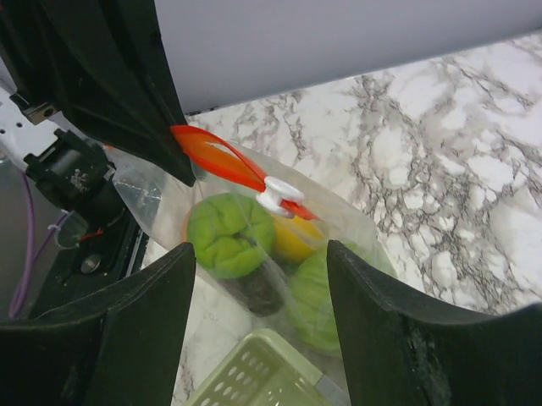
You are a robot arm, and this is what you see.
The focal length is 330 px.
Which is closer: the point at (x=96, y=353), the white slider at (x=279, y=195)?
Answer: The point at (x=96, y=353) is nearer.
